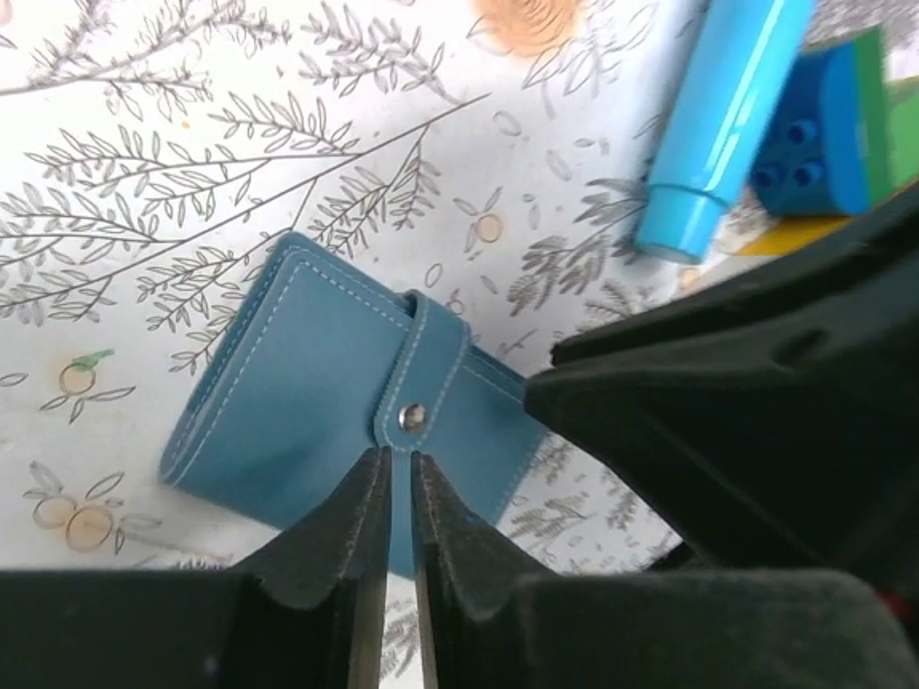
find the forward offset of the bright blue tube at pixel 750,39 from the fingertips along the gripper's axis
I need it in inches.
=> It's 6 in.
